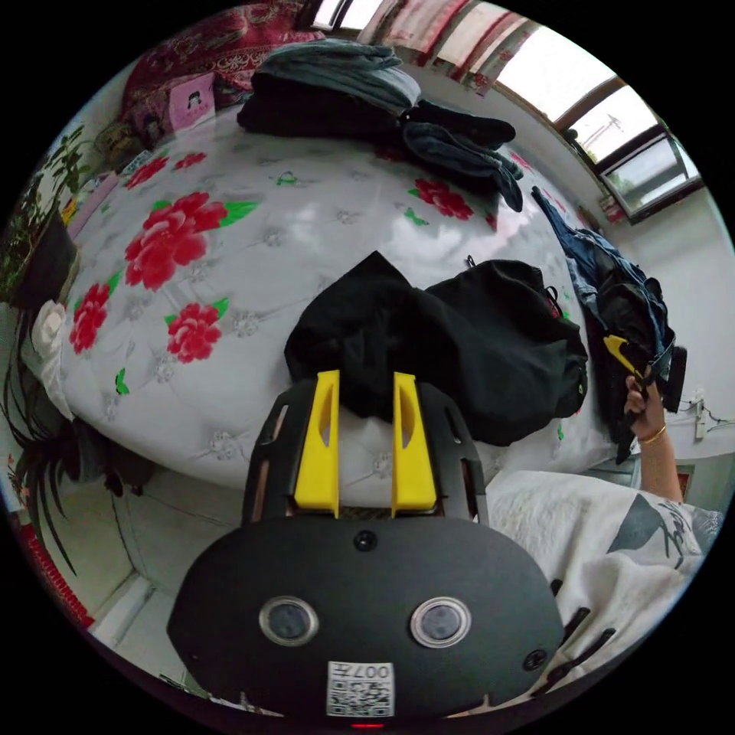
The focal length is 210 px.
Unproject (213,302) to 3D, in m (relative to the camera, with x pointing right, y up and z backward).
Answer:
(-0.197, 0.090, -0.219)

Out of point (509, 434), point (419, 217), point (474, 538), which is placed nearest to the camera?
point (474, 538)

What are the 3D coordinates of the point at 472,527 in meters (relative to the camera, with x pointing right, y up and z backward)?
(0.029, -0.044, -0.048)

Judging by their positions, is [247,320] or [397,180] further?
[397,180]

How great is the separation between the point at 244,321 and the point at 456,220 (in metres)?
0.436

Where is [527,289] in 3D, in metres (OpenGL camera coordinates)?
(0.274, 0.146, -0.298)

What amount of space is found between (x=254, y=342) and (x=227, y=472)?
155 millimetres

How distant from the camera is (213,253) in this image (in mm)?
224

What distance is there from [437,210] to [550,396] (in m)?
0.396

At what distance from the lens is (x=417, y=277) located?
0.301 metres

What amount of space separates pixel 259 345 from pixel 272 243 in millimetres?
151

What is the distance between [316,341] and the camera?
224 millimetres

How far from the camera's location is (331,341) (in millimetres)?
224

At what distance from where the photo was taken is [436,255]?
322 mm

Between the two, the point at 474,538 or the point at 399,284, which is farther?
the point at 399,284

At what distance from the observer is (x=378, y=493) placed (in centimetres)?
24.1

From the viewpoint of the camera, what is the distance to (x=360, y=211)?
0.296 m

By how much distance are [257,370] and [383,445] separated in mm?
170

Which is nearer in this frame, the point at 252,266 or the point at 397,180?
the point at 252,266

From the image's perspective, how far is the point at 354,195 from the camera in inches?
11.81

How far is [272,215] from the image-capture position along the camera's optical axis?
0.255 meters

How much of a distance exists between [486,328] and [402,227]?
21.6cm

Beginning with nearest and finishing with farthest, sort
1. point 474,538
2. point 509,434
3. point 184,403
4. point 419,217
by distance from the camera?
point 474,538 < point 184,403 < point 509,434 < point 419,217
